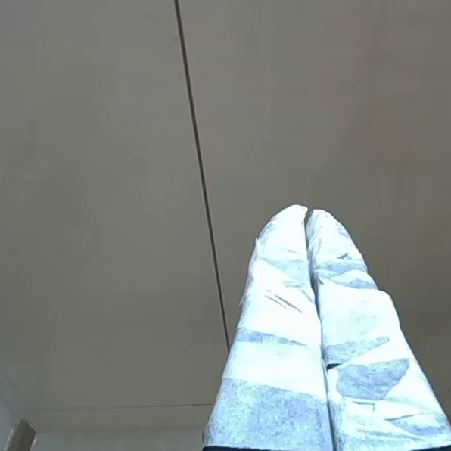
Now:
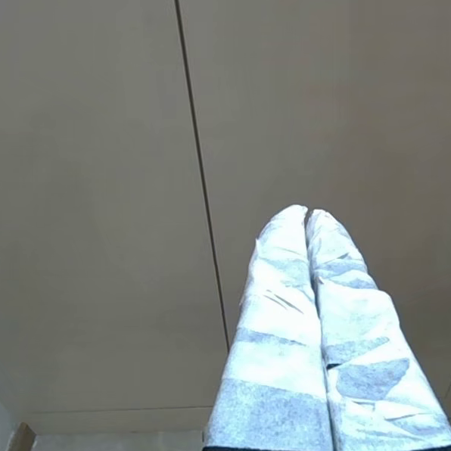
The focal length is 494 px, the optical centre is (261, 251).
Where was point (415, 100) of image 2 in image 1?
[416, 97]
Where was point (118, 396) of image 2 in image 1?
[118, 394]
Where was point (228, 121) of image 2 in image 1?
[228, 118]
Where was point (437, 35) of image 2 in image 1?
[440, 31]
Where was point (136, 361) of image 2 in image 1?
[136, 359]
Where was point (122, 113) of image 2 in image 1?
[121, 110]
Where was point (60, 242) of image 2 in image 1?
[59, 240]
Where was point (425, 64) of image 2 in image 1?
[427, 61]
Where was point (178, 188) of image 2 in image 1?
[178, 186]
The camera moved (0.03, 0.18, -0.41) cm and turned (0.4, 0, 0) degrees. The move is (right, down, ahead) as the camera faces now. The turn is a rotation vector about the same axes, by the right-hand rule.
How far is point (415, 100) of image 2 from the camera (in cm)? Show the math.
In image 1: (416, 97)
Lens distortion: small
With the camera's turn undone = (416, 97) rotated by (-0.4, 0, 0) degrees = (416, 101)
Shift in x = 416 - 415 = 1 px, too small to triangulate
Estimated depth ≈ 58.1 cm
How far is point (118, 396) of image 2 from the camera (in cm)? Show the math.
In image 1: (118, 394)
Lens distortion: small
With the camera's turn undone = (118, 394) rotated by (-0.4, 0, 0) degrees = (118, 398)
Shift in y = 398 - 396 = 2 px, too small to triangulate
Estimated depth ≈ 100.1 cm
